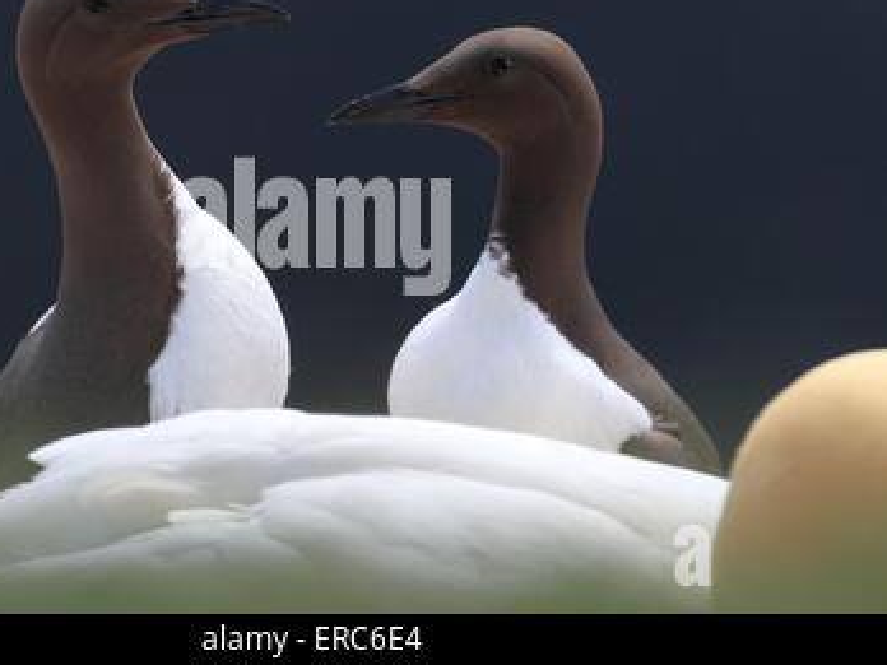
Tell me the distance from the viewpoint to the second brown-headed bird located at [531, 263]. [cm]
About 133 cm.
